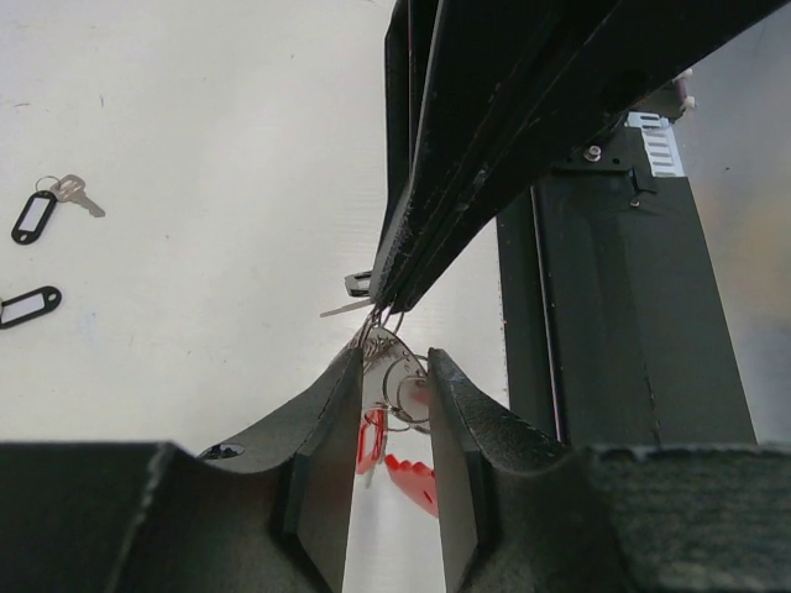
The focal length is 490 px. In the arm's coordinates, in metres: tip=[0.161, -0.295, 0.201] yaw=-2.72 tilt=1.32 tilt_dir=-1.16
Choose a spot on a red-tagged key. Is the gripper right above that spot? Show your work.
Red-tagged key: at (415, 481)
Spot straight below the gripper: (391, 375)
Error right in the image ≈ 0.019 m
Error up in the image ≈ -0.021 m
Image right, in the arm's axes = (cos(yaw), sin(yaw)) = (cos(-2.72), sin(-2.72)) = (-0.912, -0.409)
Image up, in the arm's axes = (-sin(yaw), cos(yaw)) = (0.409, -0.912)
Move = error right · image right + error up · image up = 0.019 · (-0.912, -0.409) + (-0.021) · (0.409, -0.912) = (-0.026, 0.011) m
Target = tip + move = (0.161, -0.295) + (-0.026, 0.011) = (0.135, -0.284) m
Length of the move = √((-0.026)² + 0.011²) = 0.028 m
Lined up (within 0.02 m)? 0.028 ≥ 0.02, so no
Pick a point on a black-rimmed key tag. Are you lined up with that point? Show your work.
Black-rimmed key tag: at (40, 302)
Spot straight below the gripper: (391, 375)
Error right in the image ≈ -0.252 m
Error up in the image ≈ 0.102 m
Image right, in the arm's axes = (cos(yaw), sin(yaw)) = (cos(-2.72), sin(-2.72)) = (-0.912, -0.409)
Image up, in the arm's axes = (-sin(yaw), cos(yaw)) = (0.409, -0.912)
Move = error right · image right + error up · image up = -0.252 · (-0.912, -0.409) + 0.102 · (0.409, -0.912) = (0.272, 0.010) m
Target = tip + move = (0.161, -0.295) + (0.272, 0.010) = (0.433, -0.285) m
Length of the move = √(0.272² + 0.010²) = 0.272 m
Lined up (within 0.02 m)? 0.272 ≥ 0.02, so no
